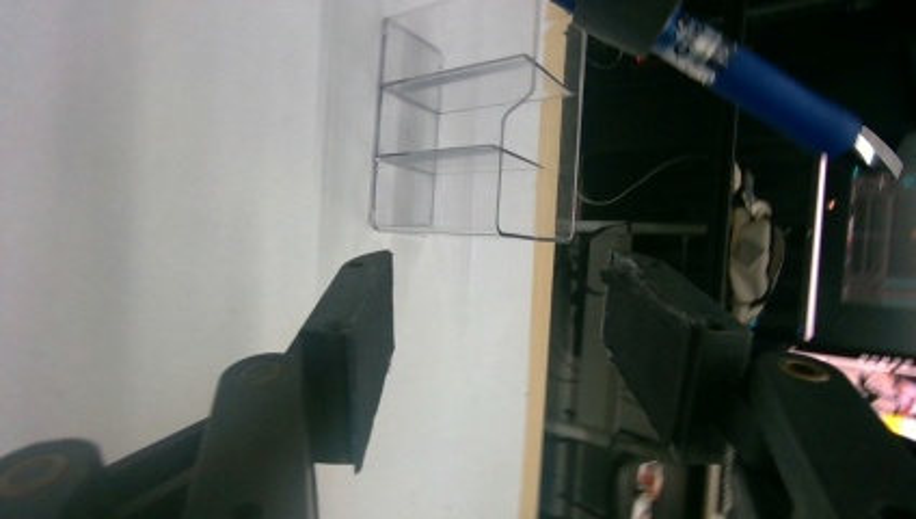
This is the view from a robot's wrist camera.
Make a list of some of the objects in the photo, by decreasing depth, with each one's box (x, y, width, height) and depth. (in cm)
1. black monitor: [799, 158, 117, 283]; 170.2 cm
2. clear acrylic organizer: [372, 0, 211, 240]; 23.2 cm
3. blue marker: [557, 0, 346, 177]; 12.6 cm

